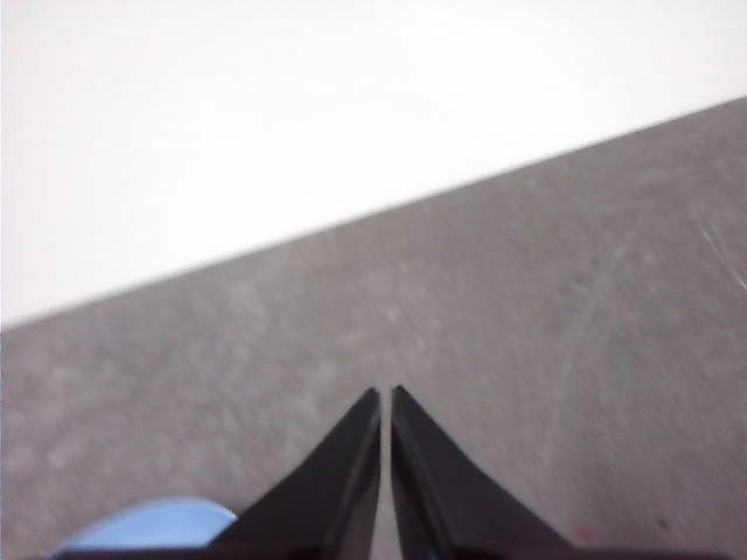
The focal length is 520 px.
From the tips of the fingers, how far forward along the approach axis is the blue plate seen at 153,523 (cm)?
15.3 cm.
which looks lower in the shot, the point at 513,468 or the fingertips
The point at 513,468.
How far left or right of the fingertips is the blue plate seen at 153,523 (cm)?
Left 14.6 cm.
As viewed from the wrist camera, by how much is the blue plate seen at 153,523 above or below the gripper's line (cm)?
Down 19.4 cm.
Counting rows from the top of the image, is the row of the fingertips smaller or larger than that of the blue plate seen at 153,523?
Smaller.
